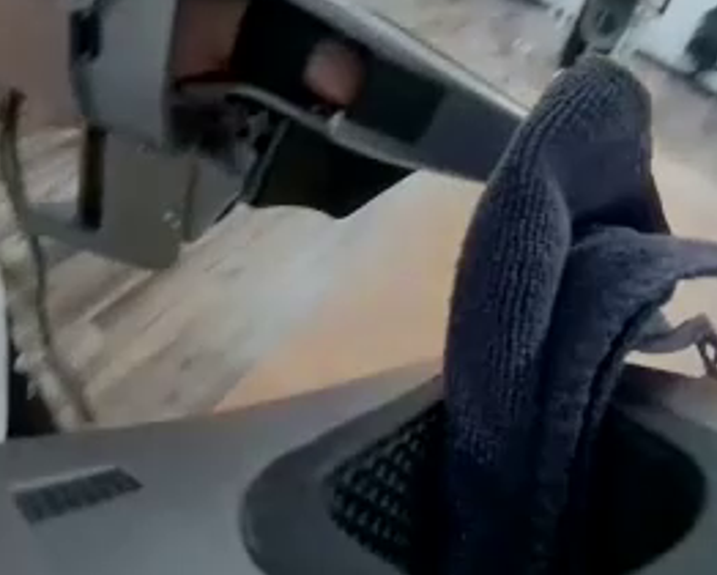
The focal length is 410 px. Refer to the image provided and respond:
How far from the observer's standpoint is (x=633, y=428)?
0.225 ft

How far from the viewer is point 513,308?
0.075 meters

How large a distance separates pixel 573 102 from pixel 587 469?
7.7 cm

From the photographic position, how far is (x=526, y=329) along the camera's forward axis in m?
0.075

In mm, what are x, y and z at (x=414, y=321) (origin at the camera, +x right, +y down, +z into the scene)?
(39, 25, 310)

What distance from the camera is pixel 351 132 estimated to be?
109mm

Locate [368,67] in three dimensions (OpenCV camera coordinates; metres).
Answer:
(0.000, -0.055, 0.098)

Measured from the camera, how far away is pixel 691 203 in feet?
1.530

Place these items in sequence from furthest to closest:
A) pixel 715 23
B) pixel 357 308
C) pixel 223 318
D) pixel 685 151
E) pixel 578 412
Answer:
pixel 715 23 > pixel 685 151 > pixel 223 318 > pixel 357 308 > pixel 578 412

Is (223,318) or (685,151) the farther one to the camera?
(685,151)

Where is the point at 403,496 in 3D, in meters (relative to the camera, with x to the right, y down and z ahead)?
(0.007, 0.043, 0.088)

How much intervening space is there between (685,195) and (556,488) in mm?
613

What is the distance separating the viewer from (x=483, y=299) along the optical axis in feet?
0.254

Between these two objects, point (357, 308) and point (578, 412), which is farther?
point (357, 308)

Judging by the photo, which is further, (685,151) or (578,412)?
(685,151)

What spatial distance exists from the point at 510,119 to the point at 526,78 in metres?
3.017

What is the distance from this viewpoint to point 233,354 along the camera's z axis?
1170 millimetres

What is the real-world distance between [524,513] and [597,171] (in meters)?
0.075

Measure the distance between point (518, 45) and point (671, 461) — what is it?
149.25 inches

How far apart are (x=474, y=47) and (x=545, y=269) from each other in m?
3.245

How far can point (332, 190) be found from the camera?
0.173 metres

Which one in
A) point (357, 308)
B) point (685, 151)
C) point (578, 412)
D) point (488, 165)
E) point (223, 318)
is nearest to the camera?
point (578, 412)

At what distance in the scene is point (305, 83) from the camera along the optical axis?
10.6 cm
